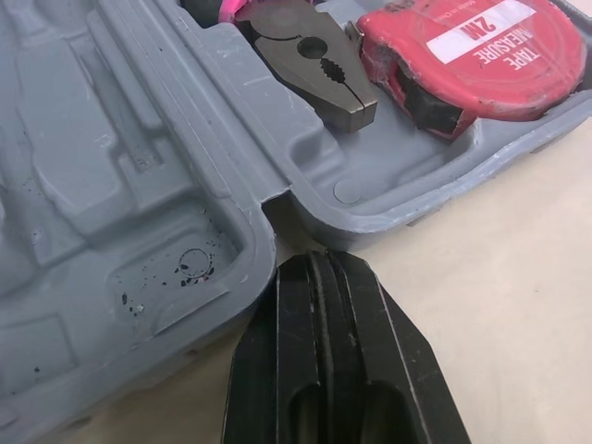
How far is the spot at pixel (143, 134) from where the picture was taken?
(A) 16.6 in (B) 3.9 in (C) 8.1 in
(B)
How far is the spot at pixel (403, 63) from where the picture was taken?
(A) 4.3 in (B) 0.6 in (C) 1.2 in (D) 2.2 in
(A)
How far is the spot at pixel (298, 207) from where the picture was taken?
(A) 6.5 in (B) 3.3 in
(B)
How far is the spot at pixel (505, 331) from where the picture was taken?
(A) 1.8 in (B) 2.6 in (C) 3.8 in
(C)
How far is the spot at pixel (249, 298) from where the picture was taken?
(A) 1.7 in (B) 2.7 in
(B)
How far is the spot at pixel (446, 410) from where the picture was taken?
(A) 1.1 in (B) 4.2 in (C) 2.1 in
(C)
